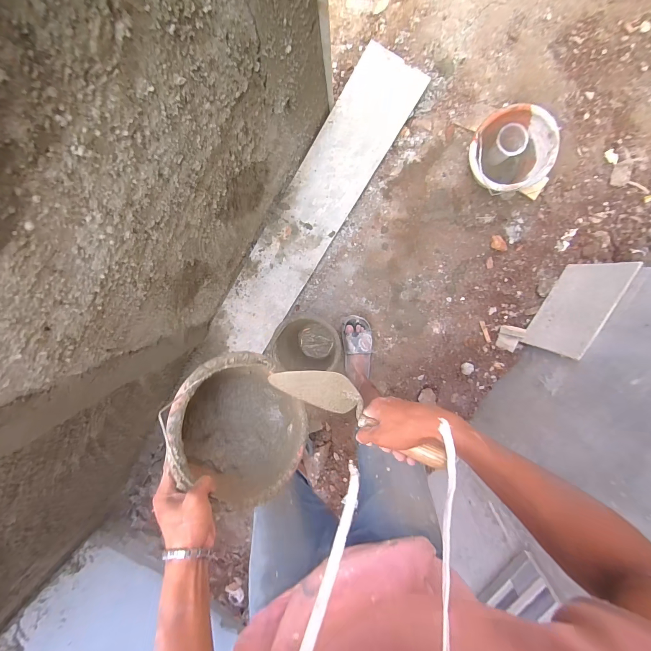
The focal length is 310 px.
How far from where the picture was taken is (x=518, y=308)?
1.22m

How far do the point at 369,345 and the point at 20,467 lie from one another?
1.02 meters

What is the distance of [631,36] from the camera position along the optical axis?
1.18 metres

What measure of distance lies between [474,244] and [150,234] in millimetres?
1118

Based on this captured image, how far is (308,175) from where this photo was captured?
1.19 m

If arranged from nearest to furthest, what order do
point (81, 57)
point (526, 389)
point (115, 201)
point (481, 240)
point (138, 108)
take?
point (81, 57) < point (138, 108) < point (115, 201) < point (526, 389) < point (481, 240)

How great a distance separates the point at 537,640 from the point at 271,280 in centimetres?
117.7

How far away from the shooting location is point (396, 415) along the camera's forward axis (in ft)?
1.42

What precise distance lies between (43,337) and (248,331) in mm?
834

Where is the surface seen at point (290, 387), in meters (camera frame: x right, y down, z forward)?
(-0.064, 0.111, 0.562)

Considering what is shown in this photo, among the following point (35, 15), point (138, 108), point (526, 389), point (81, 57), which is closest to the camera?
point (35, 15)

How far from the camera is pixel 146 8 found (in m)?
0.35

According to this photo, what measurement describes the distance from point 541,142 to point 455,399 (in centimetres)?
96.1

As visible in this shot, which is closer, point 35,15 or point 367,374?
point 35,15

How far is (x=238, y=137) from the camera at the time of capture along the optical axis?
67.9cm

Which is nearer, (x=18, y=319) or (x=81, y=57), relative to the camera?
(x=81, y=57)

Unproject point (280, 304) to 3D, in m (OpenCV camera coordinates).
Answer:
(-0.183, -0.085, 1.281)

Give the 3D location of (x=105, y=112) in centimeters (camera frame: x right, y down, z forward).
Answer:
(-26.1, -25.3, 37.1)

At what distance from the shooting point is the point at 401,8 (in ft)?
4.02

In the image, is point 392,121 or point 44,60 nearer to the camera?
point 44,60

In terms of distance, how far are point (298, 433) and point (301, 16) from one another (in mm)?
865

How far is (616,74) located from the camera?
1180 millimetres

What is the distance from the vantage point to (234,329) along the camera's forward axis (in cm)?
130.9
